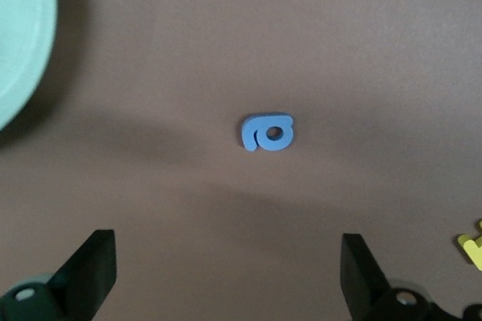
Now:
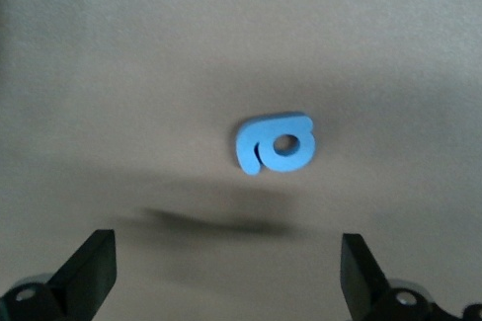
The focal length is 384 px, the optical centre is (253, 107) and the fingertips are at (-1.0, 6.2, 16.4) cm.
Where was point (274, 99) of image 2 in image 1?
[268, 102]
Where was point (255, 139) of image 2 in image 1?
[254, 128]
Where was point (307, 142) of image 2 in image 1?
[288, 132]
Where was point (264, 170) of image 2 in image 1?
[259, 149]
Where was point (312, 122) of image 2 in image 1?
[292, 120]
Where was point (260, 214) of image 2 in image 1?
[253, 183]
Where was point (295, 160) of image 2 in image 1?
[280, 144]
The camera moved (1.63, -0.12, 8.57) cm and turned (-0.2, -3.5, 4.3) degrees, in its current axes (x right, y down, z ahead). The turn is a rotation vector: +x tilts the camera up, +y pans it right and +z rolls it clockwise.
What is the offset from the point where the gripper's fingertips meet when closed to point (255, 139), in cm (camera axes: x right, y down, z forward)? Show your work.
Match in image 1: (254, 128)
Lens distortion: small
Corrected for the turn = (254, 128) rotated by (0.2, 3.5, -4.3) degrees = (279, 126)
Parallax in x = 279 − 255 = 24 px
Pixels from centre = 279 − 253 = 26 px
Depth = (focal length × move right − pixels from centre × move ahead) / parallax = (384 × 1.63 − 26 × 8.57) / 24 = (625.92 − 222.82) / 24 = 403.1 / 24 = 16.8 cm
Right of the camera = (x − centre x) × depth / focal length = (255 − 253) × 16.8 / 384 = 0.1 cm
Down from the camera = (y − centre y) × depth / focal length = (139 − 107) × 16.8 / 384 = 1.4 cm
From the fingertips = (right, down, depth) − fingertips = (0.1, 1.4, 16.8) − (-1.0, 6.2, 16.4) = (1.1, -4.8, 0.4) cm
Between the fingers? no
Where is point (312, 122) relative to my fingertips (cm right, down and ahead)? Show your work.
Match in image 1: (292, 120)
Lens distortion: small
Corrected for the turn = (292, 120) rotated by (0.2, 3.5, -4.3) degrees = (317, 115)
Parallax in y = 115 − 122 = -7 px, too small to triangulate
Estimated depth ≈ 16.0 cm
Right of the camera = (x − centre x) × depth / focal length = (312 − 253) × 16.0 / 384 = 2.5 cm
Down from the camera = (y − centre y) × depth / focal length = (122 − 107) × 16.0 / 384 = 0.6 cm
From the fingertips = (right, down, depth) − fingertips = (2.5, 0.6, 16.0) − (-1.0, 6.2, 16.4) = (3.5, -5.6, -0.4) cm
Between the fingers? no
